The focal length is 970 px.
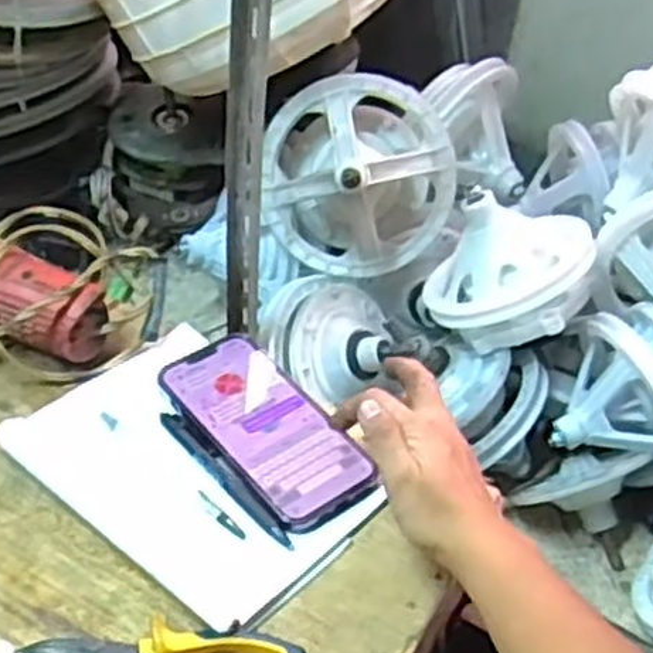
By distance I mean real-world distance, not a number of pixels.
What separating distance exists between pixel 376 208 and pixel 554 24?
1.424 ft

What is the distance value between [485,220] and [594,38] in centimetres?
43.6

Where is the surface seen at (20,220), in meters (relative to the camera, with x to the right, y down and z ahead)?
(-0.220, -0.076, 0.699)

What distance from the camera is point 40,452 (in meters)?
0.637

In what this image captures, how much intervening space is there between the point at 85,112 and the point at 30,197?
10.6cm

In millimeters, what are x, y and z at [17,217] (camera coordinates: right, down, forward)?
(-222, -78, 699)

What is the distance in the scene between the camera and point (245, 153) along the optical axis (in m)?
0.673

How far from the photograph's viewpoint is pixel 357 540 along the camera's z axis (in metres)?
0.624

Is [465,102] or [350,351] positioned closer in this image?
[350,351]

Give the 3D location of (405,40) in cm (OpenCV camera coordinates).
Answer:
(8.0, -28.8, 99.4)

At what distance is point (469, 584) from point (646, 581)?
0.289 meters

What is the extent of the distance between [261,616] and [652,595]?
0.349 m

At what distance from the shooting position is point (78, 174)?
3.307 ft

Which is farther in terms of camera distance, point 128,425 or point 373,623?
point 128,425

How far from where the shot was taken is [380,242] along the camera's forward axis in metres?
0.849

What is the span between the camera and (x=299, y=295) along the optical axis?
824 mm

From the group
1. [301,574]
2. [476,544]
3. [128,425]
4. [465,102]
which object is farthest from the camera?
[465,102]

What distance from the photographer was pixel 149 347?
710 mm

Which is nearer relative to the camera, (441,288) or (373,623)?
(373,623)

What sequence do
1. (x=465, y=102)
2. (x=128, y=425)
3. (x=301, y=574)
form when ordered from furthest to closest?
(x=465, y=102) > (x=128, y=425) > (x=301, y=574)

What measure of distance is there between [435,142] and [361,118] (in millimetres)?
77

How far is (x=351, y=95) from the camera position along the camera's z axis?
2.712 feet

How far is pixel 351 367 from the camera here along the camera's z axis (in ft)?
2.653
